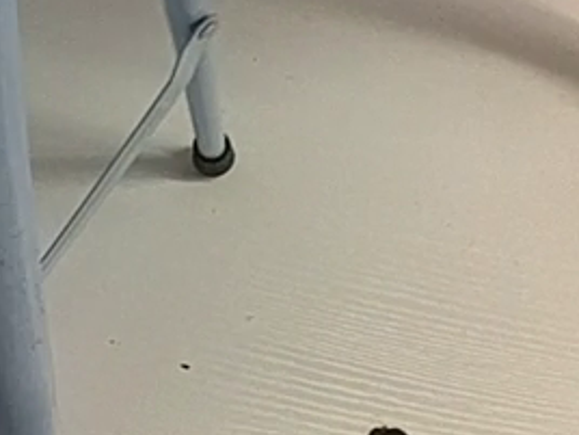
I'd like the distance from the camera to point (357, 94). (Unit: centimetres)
About 41.4 centimetres
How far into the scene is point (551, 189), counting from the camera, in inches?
About 16.8 inches
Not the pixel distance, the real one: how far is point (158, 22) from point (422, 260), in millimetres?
About 192 millimetres
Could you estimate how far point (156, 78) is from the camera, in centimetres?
About 37.5 centimetres
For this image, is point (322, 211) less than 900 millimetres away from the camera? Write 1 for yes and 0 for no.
1
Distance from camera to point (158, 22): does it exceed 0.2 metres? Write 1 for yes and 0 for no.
1
